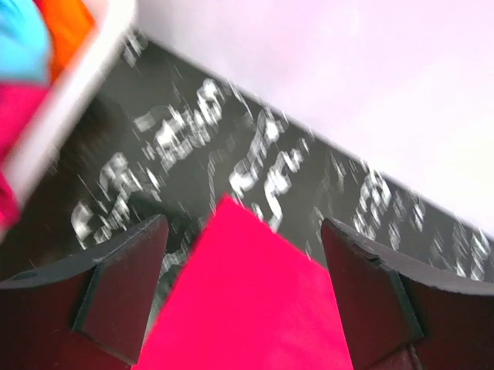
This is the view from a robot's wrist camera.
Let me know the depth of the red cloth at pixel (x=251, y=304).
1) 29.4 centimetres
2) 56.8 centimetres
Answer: 1
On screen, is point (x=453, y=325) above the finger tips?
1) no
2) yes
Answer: 1
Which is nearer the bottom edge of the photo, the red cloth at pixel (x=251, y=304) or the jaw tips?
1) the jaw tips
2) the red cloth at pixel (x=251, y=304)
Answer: 2
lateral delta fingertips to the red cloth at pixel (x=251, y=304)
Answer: right by 0.5 centimetres
